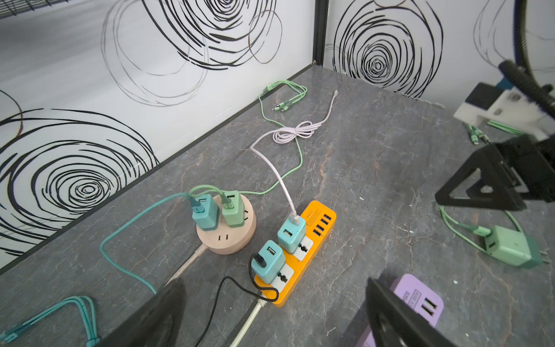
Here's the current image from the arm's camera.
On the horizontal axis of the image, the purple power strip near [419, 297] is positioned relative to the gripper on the right.
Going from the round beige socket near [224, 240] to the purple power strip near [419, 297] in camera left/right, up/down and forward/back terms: 26.4 cm right, 4.5 cm down and 7.0 cm back.
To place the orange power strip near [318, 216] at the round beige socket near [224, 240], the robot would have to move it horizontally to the left in the image.
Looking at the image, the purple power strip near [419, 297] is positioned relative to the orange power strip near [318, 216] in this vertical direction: down.
